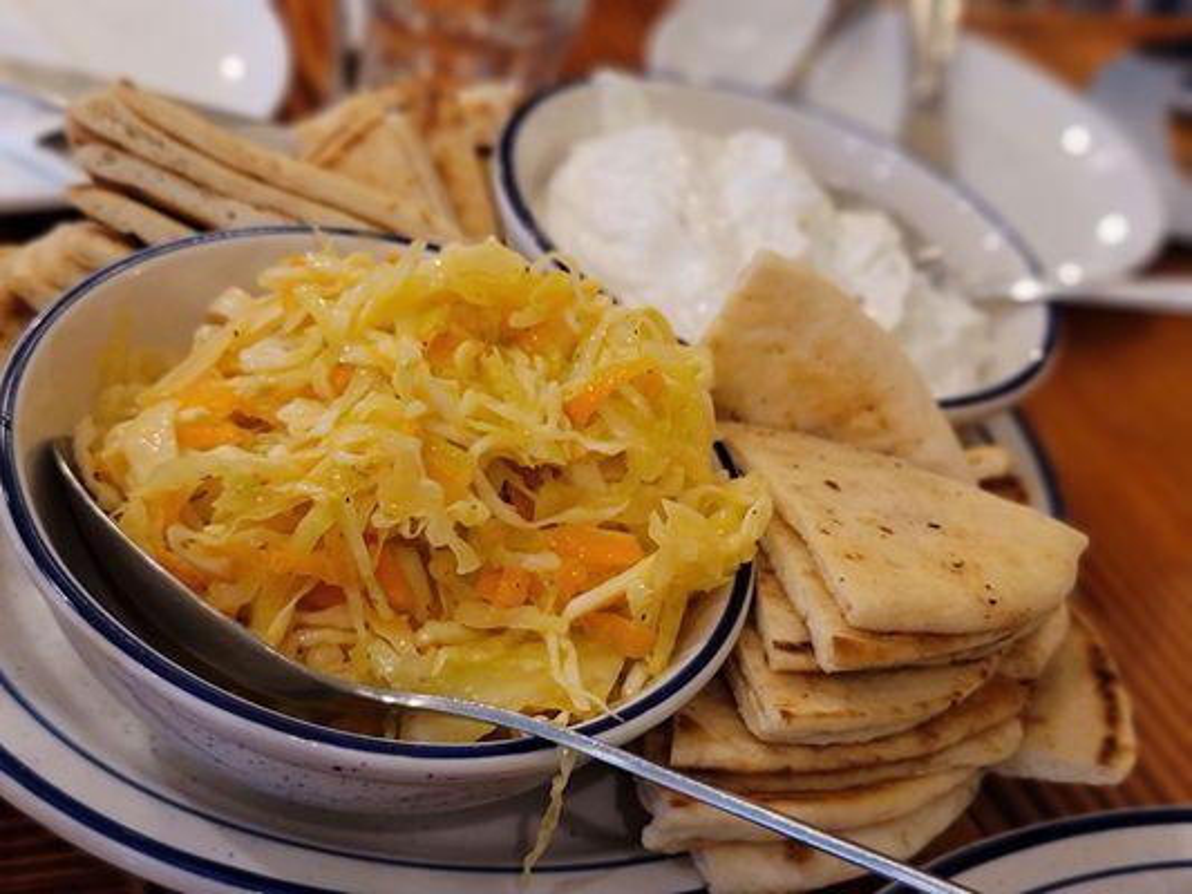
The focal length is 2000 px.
How big is the white ceramic bowl seen at (830, 168) along its longest side?
[A] 23 centimeters [B] 52 centimeters [C] 15 centimeters [D] 35 centimeters
[C] 15 centimeters

Of the pita bread wedge seen at (913, 537) and the white ceramic bowl seen at (830, 168), which is a longer way from the camera?
[A] the pita bread wedge [B] the white ceramic bowl
[B] the white ceramic bowl

How far off is the shredded carrot seen at (602, 390) from the shredded cabbage seen at (432, 477)?
[A] 7 centimeters [B] 4 centimeters [C] 15 centimeters
[B] 4 centimeters

